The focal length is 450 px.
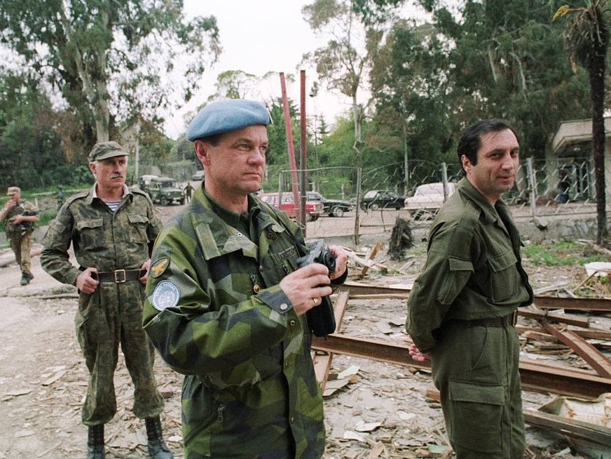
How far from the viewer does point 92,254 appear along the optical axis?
324 centimetres

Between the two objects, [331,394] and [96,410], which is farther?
[331,394]

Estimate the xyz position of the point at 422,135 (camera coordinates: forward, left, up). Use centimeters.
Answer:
(3599, -921, 741)

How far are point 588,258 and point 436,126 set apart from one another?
26.9 metres

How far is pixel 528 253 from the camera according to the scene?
9.83 meters

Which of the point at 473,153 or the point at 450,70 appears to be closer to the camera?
the point at 473,153

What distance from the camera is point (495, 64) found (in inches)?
1132

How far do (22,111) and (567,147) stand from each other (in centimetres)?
2923

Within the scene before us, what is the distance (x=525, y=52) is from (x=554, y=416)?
29.0m

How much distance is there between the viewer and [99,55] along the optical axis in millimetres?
21907

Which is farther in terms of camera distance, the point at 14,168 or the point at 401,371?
the point at 14,168

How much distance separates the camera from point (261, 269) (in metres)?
1.63

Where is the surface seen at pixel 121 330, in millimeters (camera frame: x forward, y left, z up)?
(3290, 1375, -752)

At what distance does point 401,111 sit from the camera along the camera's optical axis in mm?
33986

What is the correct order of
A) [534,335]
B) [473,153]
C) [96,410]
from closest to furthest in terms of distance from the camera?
[473,153], [96,410], [534,335]

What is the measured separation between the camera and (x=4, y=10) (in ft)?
67.8

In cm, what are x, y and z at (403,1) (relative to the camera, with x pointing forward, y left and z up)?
(3236, -696, 1625)

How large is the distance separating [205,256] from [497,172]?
5.42 feet

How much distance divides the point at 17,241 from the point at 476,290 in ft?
32.9

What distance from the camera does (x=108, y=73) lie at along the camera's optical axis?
2292cm

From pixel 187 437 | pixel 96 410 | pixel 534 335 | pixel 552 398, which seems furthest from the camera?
pixel 534 335

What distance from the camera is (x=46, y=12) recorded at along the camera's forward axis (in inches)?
828

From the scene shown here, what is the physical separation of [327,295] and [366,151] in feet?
134
